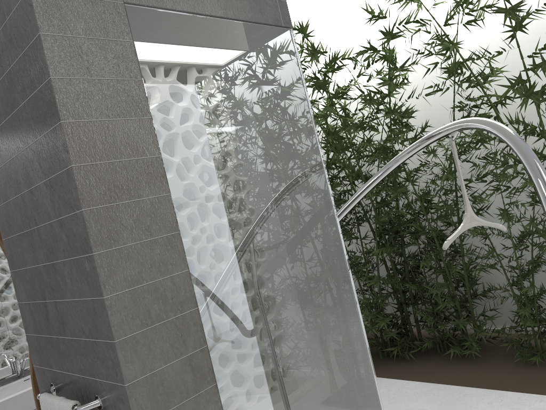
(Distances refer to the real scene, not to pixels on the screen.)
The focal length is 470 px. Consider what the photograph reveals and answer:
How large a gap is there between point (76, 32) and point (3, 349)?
107 inches

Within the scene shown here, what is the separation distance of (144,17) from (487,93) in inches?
148

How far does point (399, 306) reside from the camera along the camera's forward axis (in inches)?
195

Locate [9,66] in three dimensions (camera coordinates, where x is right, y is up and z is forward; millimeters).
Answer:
(-881, 462, 1583)

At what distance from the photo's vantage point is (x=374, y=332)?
15.9 ft

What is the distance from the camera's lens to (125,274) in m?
1.45

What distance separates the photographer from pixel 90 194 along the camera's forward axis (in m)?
1.42

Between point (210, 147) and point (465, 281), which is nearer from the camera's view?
point (210, 147)

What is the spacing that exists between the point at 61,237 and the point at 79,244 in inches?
5.0

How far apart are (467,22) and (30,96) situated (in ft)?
11.6

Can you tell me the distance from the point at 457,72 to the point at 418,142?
5.82ft

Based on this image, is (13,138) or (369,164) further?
(369,164)

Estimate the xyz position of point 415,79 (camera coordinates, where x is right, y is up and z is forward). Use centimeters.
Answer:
(148, 130, 491)

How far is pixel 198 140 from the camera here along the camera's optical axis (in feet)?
5.70

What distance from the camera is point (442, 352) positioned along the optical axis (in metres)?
4.63

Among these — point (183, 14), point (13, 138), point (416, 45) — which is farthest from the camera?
point (416, 45)

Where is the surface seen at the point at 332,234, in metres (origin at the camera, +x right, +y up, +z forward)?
(0.28, -0.14, 2.20)

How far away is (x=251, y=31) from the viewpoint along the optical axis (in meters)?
2.04

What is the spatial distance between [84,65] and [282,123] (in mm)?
880

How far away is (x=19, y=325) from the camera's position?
11.1ft

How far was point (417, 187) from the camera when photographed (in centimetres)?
510

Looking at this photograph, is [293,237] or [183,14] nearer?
[183,14]

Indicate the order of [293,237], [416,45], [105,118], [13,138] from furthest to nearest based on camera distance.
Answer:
[416,45]
[293,237]
[13,138]
[105,118]
